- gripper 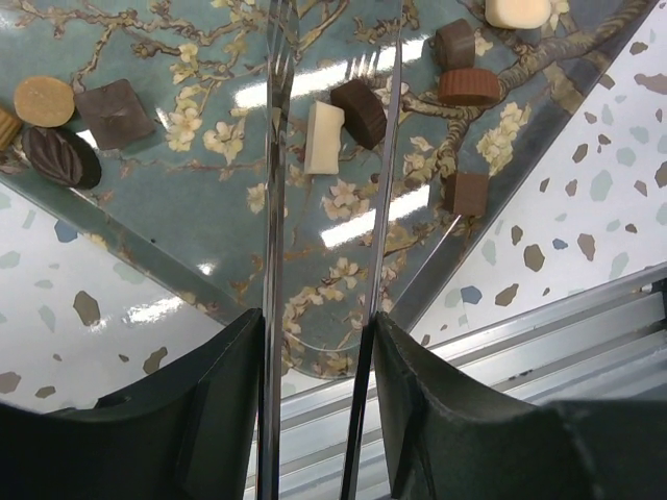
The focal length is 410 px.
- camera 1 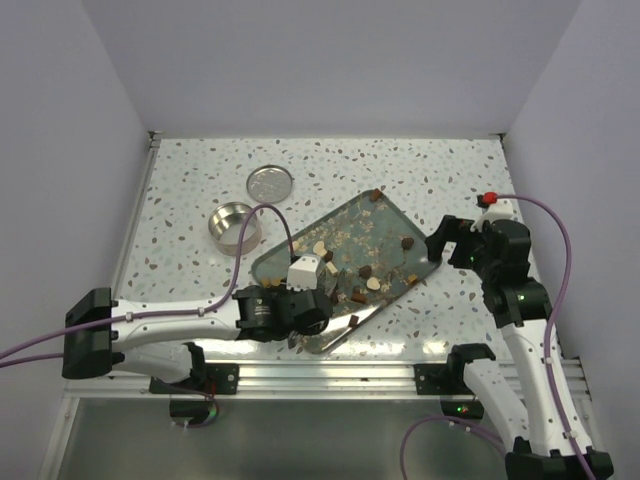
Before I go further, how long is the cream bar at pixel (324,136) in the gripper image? 3.5 cm
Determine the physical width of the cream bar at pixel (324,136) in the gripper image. 1.7 cm
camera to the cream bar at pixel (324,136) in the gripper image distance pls 20.7 cm
